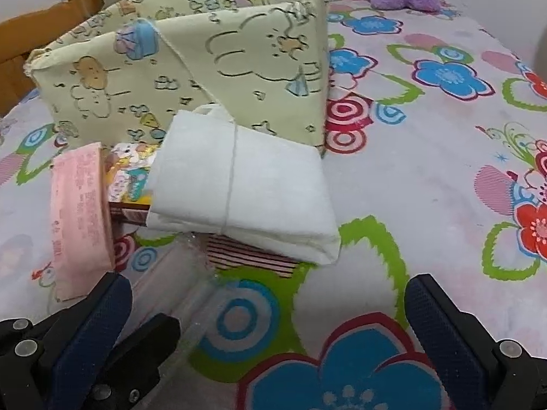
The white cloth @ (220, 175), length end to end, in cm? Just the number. 8.0
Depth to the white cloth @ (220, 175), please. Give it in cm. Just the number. 14.0
